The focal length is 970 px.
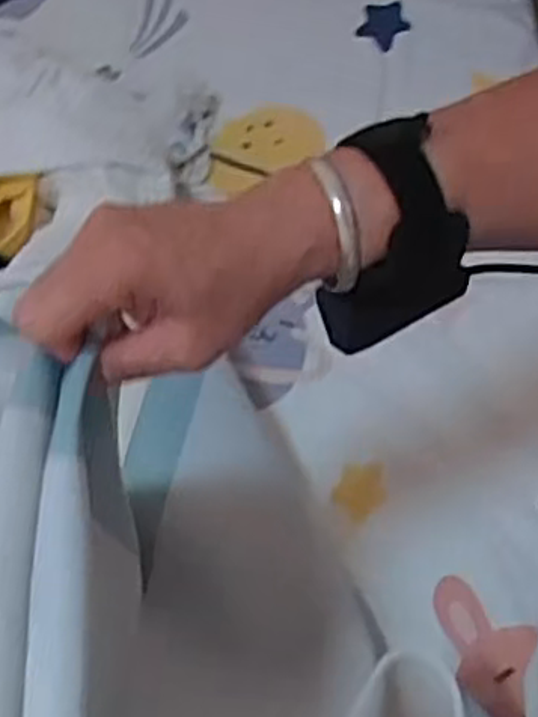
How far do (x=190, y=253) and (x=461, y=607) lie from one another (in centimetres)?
56.5

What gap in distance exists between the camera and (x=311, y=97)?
3.724ft

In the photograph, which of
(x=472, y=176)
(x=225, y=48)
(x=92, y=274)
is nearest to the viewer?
(x=92, y=274)

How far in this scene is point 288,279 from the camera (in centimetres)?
38.4

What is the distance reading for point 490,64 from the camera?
3.828ft

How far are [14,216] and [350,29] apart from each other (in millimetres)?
449

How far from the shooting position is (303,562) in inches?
30.19

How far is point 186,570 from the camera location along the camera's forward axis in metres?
0.70

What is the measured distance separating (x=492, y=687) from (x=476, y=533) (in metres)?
0.14

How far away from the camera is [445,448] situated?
35.68 inches

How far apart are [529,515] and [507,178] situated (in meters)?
0.54

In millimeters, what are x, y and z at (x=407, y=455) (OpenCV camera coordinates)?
(133, 92, 921)

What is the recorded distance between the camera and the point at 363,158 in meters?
0.40

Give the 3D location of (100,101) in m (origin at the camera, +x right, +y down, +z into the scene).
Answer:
(-0.177, -0.271, 1.024)

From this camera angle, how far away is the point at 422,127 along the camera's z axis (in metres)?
0.40

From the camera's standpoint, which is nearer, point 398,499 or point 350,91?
point 398,499

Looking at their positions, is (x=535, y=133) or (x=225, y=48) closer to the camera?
(x=535, y=133)

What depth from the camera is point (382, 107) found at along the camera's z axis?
3.841 ft

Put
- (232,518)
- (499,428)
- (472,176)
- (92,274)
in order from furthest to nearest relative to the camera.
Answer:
(499,428)
(232,518)
(472,176)
(92,274)

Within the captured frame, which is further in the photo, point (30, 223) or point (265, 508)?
point (30, 223)

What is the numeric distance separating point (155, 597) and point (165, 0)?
81.5cm

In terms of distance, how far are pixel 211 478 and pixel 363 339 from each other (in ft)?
1.22

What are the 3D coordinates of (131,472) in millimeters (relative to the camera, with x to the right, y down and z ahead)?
(-109, 90, 784)
